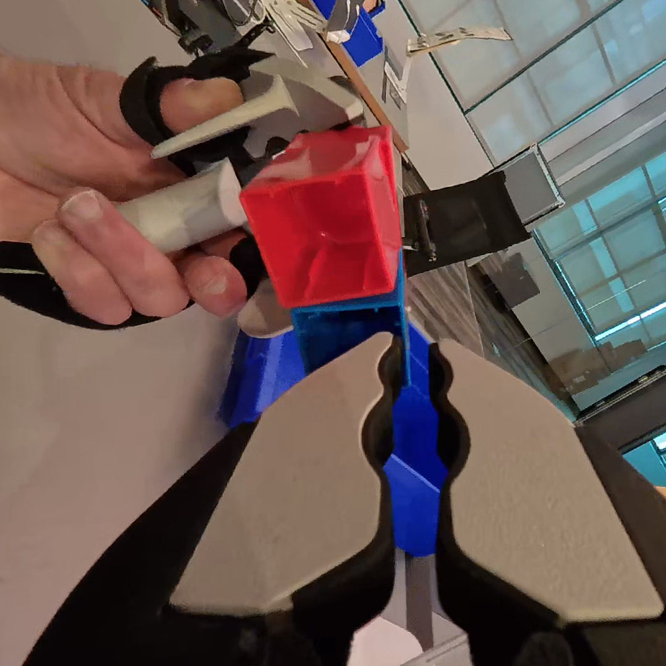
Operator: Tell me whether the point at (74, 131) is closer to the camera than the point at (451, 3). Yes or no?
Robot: yes
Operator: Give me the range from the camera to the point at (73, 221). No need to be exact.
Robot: about 20 cm
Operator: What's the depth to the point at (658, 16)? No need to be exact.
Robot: about 431 cm
